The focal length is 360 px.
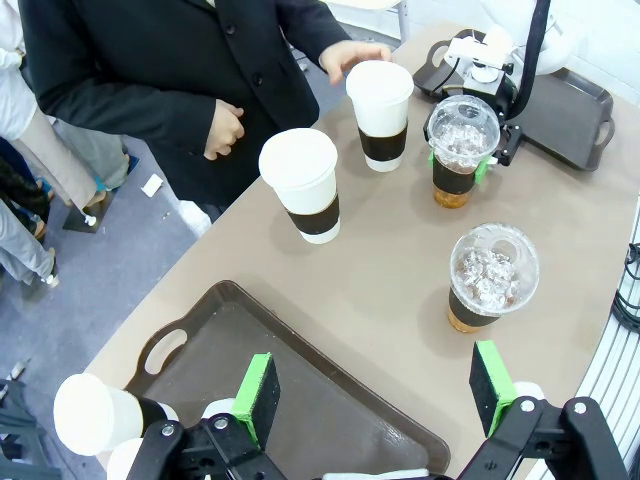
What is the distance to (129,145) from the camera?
2198 mm

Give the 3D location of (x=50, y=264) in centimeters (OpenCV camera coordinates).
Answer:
(-162.9, 11.5, 176.7)

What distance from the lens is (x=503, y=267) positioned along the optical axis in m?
0.311

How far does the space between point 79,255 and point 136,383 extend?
1809mm

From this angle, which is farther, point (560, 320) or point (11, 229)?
point (11, 229)

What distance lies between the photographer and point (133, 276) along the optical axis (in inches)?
66.27

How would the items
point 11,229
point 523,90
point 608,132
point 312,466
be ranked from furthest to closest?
1. point 11,229
2. point 608,132
3. point 523,90
4. point 312,466

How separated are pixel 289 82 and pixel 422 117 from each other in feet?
0.825

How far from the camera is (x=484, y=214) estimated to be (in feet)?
1.659

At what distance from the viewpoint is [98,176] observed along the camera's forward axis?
1.919 metres

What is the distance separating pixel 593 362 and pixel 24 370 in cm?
248.8

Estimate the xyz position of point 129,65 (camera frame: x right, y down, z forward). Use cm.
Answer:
(-29.1, -27.5, 45.4)

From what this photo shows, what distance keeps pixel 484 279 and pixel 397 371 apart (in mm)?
180

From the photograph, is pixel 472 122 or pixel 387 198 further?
pixel 387 198

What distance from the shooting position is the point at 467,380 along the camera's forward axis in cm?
40.7

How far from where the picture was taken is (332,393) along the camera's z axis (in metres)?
0.429

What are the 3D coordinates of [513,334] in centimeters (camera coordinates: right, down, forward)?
(25.4, 11.7, 41.9)

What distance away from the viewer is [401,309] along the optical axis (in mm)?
466

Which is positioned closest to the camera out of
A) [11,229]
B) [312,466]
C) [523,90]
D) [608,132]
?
[312,466]

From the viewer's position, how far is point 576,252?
1.473 ft

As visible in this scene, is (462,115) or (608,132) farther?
(608,132)

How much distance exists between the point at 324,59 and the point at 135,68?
0.312 meters

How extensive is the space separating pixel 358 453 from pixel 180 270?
1.250 ft
